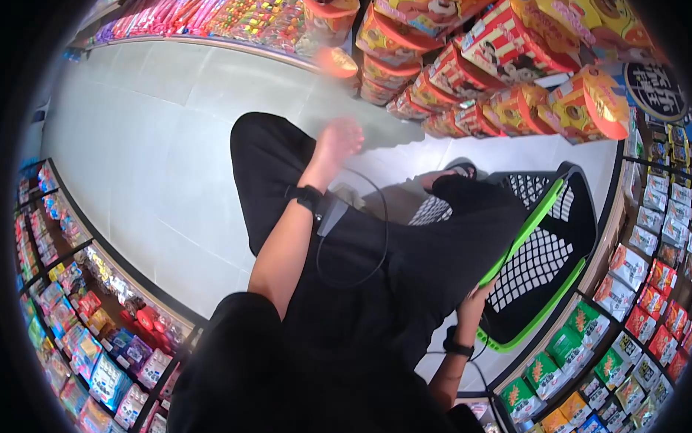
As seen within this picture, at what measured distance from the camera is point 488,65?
0.624ft

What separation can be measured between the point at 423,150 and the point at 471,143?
245 mm

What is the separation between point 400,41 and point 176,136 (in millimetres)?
1189

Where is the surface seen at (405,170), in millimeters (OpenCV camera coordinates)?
(237, -186, 893)

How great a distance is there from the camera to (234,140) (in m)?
0.396

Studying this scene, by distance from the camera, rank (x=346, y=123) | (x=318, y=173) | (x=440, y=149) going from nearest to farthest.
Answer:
(x=318, y=173), (x=346, y=123), (x=440, y=149)

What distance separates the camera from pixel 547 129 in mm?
263

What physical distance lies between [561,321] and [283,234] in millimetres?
2059

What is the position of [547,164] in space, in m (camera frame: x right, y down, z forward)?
(1.114, -0.310, 0.882)

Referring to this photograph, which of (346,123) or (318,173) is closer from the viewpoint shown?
(318,173)

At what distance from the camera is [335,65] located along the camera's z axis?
50.3 centimetres

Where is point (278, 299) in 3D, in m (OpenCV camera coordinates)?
(-0.101, 0.119, 0.307)

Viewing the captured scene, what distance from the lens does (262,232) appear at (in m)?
0.382

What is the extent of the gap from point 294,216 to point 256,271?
0.332 feet

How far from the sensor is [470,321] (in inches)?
14.75

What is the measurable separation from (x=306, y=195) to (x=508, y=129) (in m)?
0.378

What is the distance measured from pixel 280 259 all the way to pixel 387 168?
66.3 cm

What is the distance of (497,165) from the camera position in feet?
2.919

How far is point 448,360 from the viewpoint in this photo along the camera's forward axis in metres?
0.359

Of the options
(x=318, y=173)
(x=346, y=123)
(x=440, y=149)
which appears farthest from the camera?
(x=440, y=149)

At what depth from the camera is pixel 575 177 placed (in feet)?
1.404

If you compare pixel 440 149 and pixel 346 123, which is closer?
pixel 346 123
